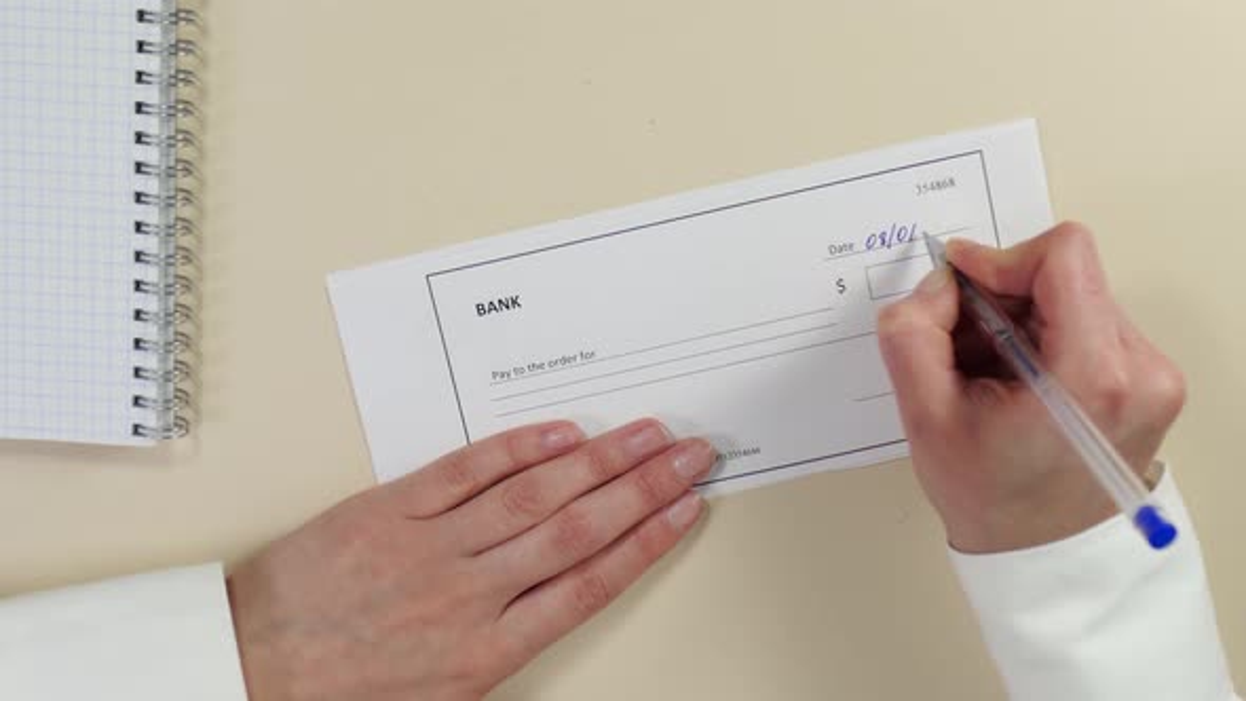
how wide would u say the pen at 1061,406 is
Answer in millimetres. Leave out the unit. 8
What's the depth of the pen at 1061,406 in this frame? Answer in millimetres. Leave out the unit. 528
